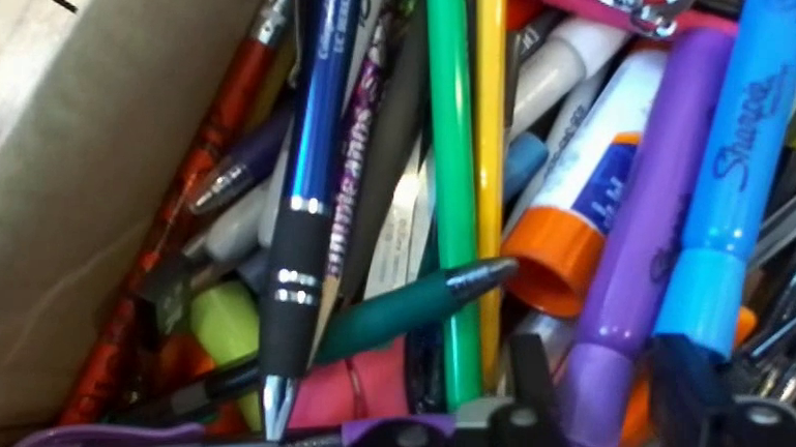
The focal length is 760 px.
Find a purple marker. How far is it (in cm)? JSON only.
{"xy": [623, 299], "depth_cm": 17.2}
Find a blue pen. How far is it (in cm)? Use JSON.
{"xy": [702, 299], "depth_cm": 16.8}
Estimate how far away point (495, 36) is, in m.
0.184
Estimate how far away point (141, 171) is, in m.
0.176
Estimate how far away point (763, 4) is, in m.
0.185
